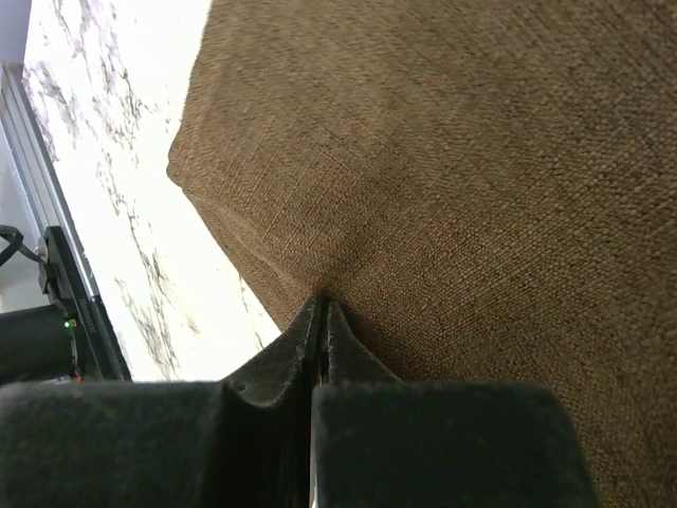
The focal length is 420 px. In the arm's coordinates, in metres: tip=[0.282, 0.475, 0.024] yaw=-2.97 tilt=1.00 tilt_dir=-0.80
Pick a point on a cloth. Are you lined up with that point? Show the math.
Cloth: pixel (455, 168)
Spot straight below the gripper: (325, 311)
Error right in the image ~ 0.052 m
Error up in the image ~ 0.046 m
Image right, in the arm's axes = (cos(yaw), sin(yaw)) = (cos(-2.97), sin(-2.97)) = (-0.985, -0.171)
Image up, in the arm's axes = (-sin(yaw), cos(yaw)) = (0.171, -0.985)
Move = error right * image right + error up * image up = 0.052 * (-0.985, -0.171) + 0.046 * (0.171, -0.985) = (-0.043, -0.054) m
New position = tip + move = (0.282, 0.475) + (-0.043, -0.054) = (0.239, 0.421) m
Distance to move = sqrt((-0.043)**2 + (-0.054)**2) = 0.069 m
Lined up (within 0.02 m)? 0.069 >= 0.02, so no
